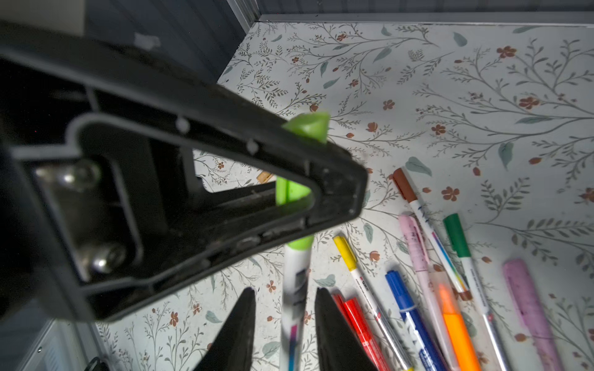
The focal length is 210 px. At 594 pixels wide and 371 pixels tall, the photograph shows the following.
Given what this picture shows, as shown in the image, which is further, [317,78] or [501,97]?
[317,78]

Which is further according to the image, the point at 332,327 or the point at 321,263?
the point at 321,263

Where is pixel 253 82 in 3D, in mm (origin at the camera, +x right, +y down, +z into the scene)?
(-71, -199, 449)

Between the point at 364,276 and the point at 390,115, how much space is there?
0.211 meters

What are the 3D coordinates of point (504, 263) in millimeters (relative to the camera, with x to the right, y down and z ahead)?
(215, 76, 204)

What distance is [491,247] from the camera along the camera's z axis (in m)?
0.211

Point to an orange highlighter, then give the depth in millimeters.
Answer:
(453, 318), 195 millimeters

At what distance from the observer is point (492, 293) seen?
0.200 meters

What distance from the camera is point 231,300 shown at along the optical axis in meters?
0.305

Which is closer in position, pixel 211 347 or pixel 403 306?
pixel 211 347

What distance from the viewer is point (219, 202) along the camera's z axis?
3.25 inches

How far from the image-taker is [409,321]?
0.204 m

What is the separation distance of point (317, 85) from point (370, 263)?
288mm

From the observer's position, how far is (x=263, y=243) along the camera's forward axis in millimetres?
60

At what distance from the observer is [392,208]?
0.260 m

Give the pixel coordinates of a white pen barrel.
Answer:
(295, 286)

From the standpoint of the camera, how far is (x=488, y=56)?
27.3 centimetres

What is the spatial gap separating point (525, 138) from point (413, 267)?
18.3 centimetres

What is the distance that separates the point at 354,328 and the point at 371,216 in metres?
0.121
